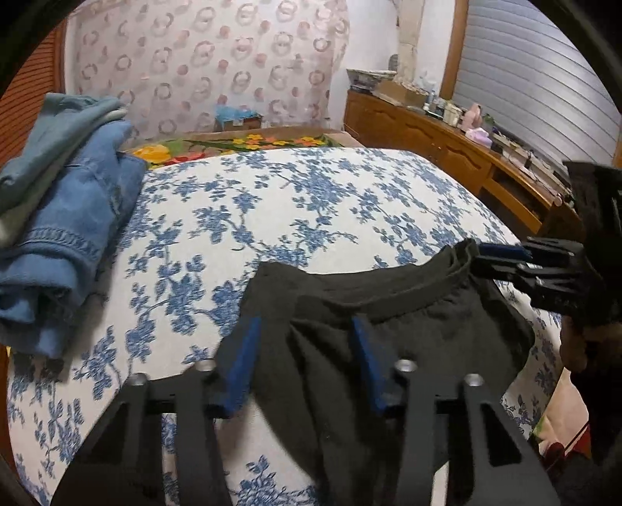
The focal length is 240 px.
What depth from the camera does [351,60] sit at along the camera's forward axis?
1.57 meters

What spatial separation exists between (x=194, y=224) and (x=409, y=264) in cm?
20.1

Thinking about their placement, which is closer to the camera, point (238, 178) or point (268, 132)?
point (238, 178)

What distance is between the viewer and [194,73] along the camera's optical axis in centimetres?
125.4

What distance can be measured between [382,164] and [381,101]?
5.468 feet

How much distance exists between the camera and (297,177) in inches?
11.28

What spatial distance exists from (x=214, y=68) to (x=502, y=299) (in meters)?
2.07

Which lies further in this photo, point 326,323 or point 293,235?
point 293,235

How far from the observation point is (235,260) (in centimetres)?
18.4

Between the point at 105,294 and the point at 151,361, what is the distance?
0.08 metres

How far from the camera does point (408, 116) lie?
1.33 m

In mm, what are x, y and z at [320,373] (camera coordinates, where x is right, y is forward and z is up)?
(8, 116, -58)

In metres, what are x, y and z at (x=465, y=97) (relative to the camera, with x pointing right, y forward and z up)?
(1.232, 1.208, 1.259)

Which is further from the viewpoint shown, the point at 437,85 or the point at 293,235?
the point at 437,85

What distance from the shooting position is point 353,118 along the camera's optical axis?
1.89m

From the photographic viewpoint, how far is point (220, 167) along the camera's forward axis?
0.29 metres

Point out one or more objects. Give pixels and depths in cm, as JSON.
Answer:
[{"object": "blue-flowered bedspread", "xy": [272, 202], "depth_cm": 24.3}, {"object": "wooden dresser", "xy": [447, 136], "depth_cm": 110.8}, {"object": "flowered blanket", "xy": [253, 142], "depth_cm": 107.0}]

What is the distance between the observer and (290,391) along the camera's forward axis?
113 mm
